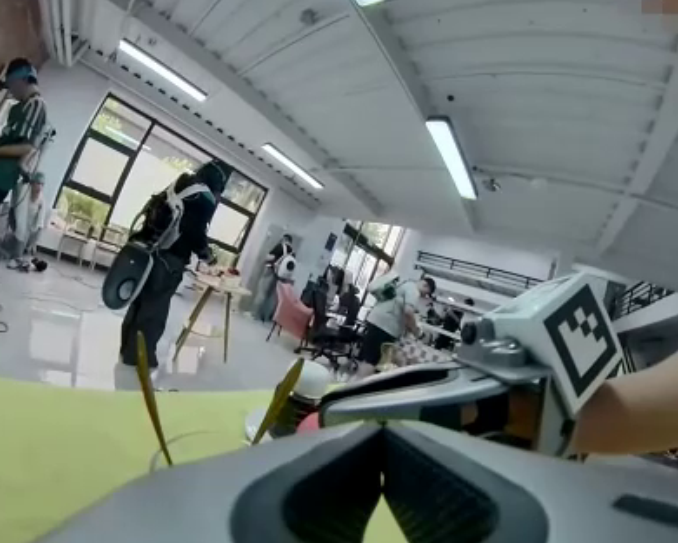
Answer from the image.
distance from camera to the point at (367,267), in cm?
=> 430.5 centimetres
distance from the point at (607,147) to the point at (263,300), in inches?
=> 187.9 inches
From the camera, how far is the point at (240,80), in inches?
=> 97.6 inches
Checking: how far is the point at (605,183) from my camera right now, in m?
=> 1.628 metres
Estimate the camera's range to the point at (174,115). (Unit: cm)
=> 342.0 centimetres
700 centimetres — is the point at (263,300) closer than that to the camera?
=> yes
